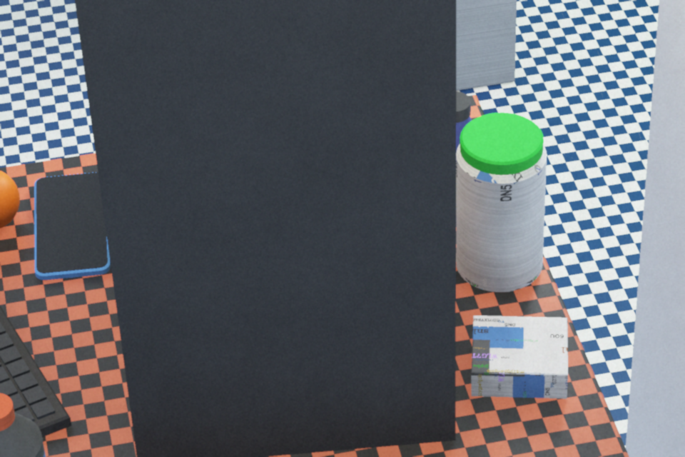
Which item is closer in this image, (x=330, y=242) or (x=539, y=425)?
(x=330, y=242)

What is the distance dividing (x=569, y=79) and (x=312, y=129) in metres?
1.908

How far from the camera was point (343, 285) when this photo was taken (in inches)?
67.59

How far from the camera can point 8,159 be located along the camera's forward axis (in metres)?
3.368

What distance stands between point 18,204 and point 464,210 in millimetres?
430

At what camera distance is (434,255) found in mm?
1704

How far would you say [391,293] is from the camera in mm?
1727

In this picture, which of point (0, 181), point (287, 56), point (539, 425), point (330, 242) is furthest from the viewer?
point (0, 181)

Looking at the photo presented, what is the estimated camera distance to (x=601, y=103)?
134.86 inches

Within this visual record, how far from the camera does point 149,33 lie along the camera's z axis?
154.4 centimetres

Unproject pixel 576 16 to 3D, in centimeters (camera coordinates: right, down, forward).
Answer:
(38.5, -34.8, 360.4)

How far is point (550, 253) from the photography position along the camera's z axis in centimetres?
316.4

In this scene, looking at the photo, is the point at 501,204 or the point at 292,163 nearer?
the point at 292,163

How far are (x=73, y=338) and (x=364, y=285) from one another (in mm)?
350

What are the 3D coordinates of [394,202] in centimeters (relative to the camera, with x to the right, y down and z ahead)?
(4.0, -2.0, 166.6)

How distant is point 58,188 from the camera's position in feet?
6.882

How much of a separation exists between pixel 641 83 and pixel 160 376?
184.2 centimetres
